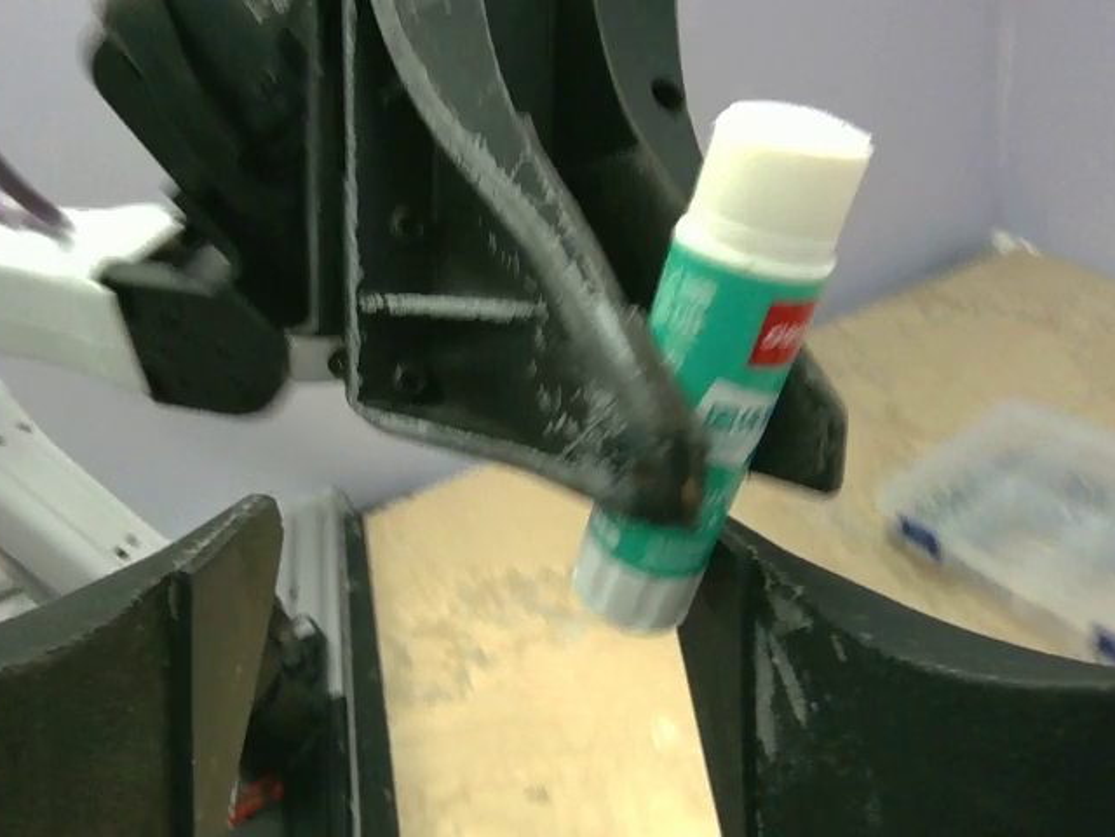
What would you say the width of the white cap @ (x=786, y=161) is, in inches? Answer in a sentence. Side to side, the width of the white cap @ (x=786, y=161) is about 0.7 inches.
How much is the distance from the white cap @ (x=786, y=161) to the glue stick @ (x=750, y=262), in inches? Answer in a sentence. The direct distance between the white cap @ (x=786, y=161) and the glue stick @ (x=750, y=262) works out to 0.4 inches.
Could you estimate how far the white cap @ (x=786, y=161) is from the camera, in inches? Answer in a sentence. From where the picture was taken, the white cap @ (x=786, y=161) is about 3.2 inches away.
